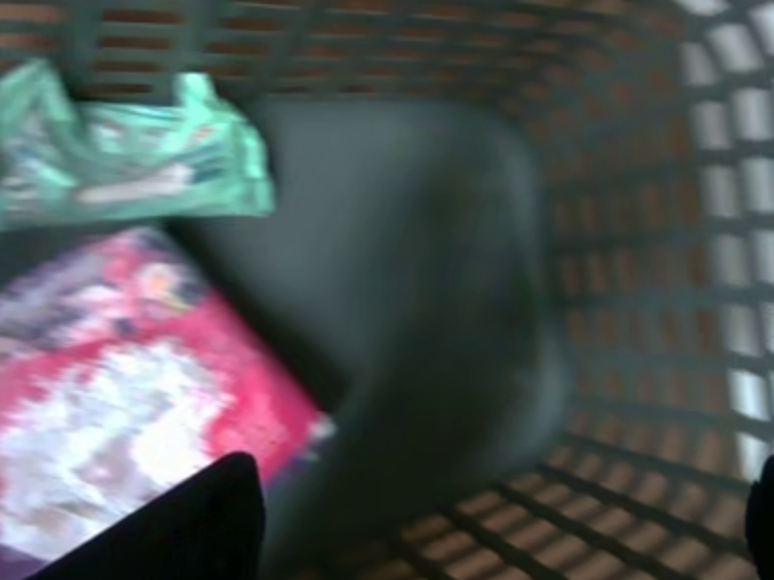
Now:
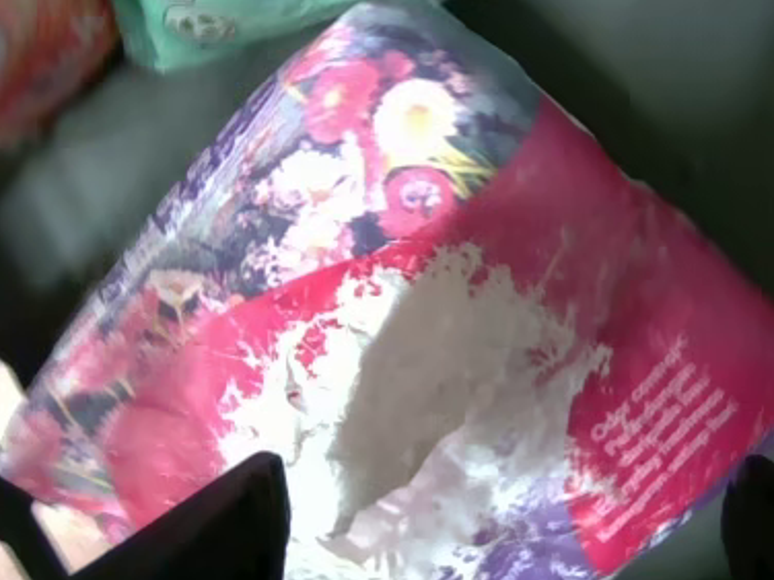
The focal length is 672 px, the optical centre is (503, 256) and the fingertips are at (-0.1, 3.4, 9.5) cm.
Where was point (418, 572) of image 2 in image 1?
[125, 496]
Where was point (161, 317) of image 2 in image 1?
out of view
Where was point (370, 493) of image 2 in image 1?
[107, 453]
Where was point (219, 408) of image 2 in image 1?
[10, 411]
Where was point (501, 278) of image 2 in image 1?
[190, 356]
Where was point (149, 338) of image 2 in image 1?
out of view
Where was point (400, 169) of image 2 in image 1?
[145, 300]
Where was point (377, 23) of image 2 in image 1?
[147, 235]
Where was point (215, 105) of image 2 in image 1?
out of view
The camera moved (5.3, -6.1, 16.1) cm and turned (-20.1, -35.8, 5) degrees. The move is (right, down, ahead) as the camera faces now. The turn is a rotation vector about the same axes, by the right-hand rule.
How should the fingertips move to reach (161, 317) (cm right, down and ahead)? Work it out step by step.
Same point in image 1: out of view, so can't triangulate
Depth by eye ≈ 12.8 cm
Right of the camera = (x - centre x) · depth / focal length = (161 - 503) · 12.8 / 672 = -6.5 cm
Down from the camera = (y - centre y) · depth / focal length = (317 - 256) · 12.8 / 672 = 1.2 cm
Offset = (right, down, depth) - fingertips = (-6.5, 1.2, 12.8) - (-0.1, 3.4, 9.5) = (-6.4, -2.2, 3.3) cm
Between the fingers? no
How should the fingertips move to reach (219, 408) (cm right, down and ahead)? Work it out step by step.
Same point in image 1: (10, 411)
Lens distortion: small
Corrected for the turn = (10, 411) rotated by (20.1, 35.8, -5) degrees = (506, 176)
Parallax in x = 506 - 219 = 287 px
Pixels from centre = 506 - 503 = 3 px
Depth = (focal length · move right - pixels from centre · move ahead) / parallax = (672 · 5.3 - 3 · 16.1) / 287 = (3561.6 - 48.3) / 287 = 3513.3 / 287 = 12.2 cm
Right of the camera = (x - centre x) · depth / focal length = (219 - 503) · 12.2 / 672 = -5.2 cm
Down from the camera = (y - centre y) · depth / focal length = (408 - 256) · 12.2 / 672 = 2.8 cm
Offset = (right, down, depth) - fingertips = (-5.2, 2.8, 12.2) - (-0.1, 3.4, 9.5) = (-5.1, -0.6, 2.7) cm
Between the fingers? no
